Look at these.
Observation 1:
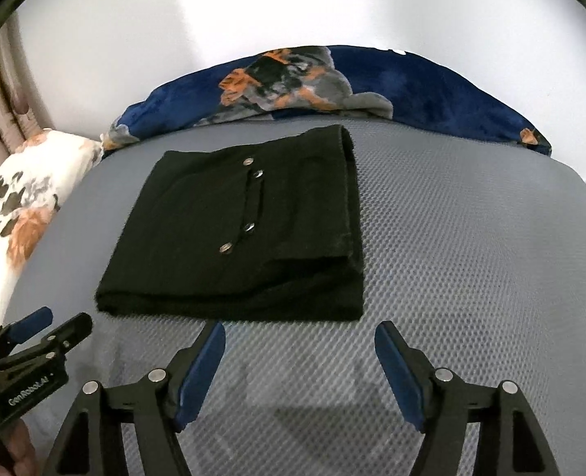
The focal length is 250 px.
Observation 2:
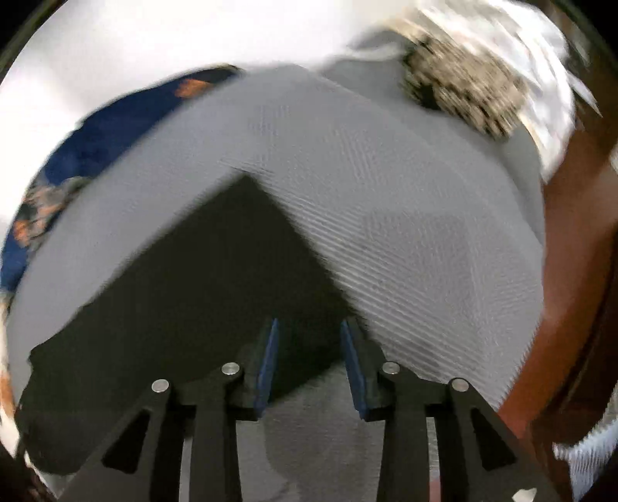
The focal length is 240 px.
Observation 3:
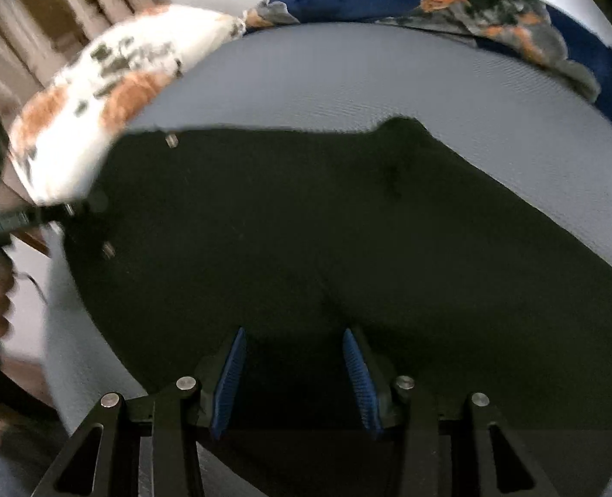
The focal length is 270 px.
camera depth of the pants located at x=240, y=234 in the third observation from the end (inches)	8.0
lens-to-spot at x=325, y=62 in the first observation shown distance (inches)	12.8
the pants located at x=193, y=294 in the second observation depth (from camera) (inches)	7.3
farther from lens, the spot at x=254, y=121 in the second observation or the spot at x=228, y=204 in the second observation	spot at x=254, y=121 in the second observation
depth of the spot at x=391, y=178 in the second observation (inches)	7.7
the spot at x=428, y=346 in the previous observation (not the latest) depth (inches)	5.5
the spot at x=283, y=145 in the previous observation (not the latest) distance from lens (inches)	9.3
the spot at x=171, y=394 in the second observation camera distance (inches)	2.6
